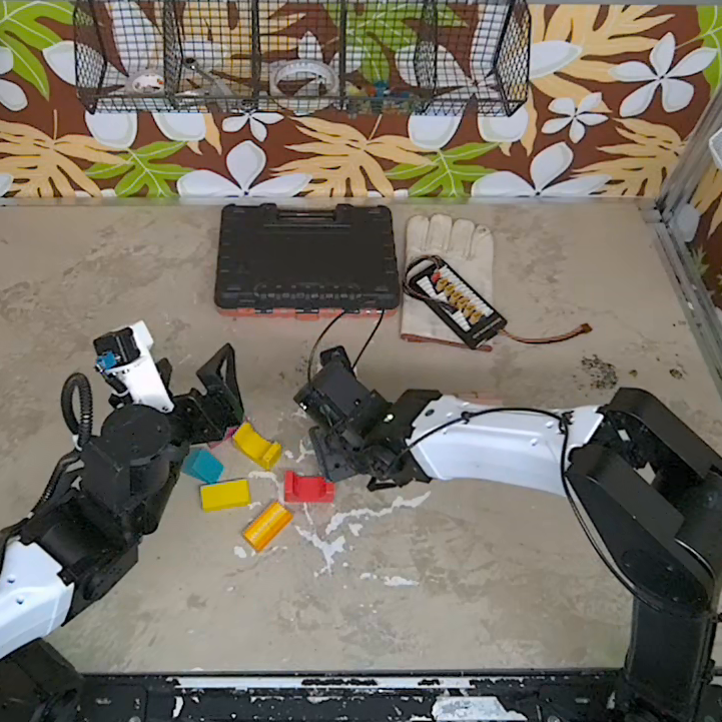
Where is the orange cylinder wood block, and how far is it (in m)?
(264, 530), 0.876 m
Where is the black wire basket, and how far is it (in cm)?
(202, 32), 99.4 cm
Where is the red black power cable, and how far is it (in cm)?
(585, 326), 106.8 cm
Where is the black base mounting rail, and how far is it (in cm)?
(110, 721), 75.0 cm
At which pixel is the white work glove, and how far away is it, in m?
(468, 249), 1.149 m
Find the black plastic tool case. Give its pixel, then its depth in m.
(342, 257), 1.103 m
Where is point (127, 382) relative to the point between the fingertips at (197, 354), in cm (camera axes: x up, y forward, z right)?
-1.3, -11.0, -5.3
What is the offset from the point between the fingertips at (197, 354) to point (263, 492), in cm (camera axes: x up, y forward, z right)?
-18.2, 11.4, 6.9
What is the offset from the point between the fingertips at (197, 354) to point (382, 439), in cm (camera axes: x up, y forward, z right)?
-6.6, -11.6, 18.4
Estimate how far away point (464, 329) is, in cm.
103.8
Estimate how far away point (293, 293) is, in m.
1.04
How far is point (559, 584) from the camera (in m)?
0.85
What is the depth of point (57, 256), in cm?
117.0
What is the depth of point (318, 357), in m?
1.04
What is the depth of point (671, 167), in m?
1.21
